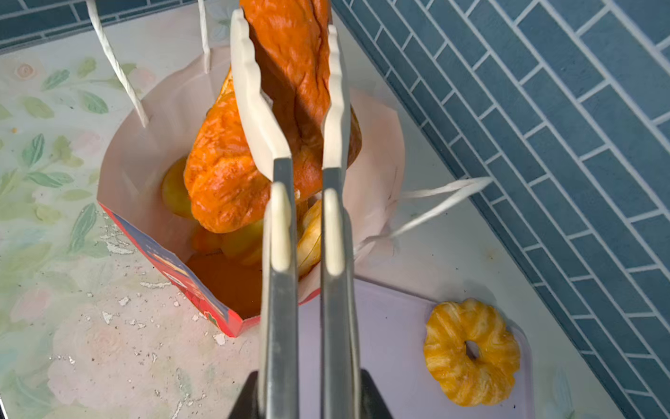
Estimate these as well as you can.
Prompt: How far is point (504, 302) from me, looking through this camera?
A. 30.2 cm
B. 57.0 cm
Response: B

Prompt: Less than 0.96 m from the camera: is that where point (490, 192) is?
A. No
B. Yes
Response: B

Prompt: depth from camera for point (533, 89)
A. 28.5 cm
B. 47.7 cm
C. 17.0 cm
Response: B

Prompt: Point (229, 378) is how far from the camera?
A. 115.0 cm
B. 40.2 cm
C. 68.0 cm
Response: B

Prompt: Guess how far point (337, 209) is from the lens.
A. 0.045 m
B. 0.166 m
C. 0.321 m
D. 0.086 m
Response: D

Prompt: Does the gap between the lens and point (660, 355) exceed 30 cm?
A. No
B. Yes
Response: B

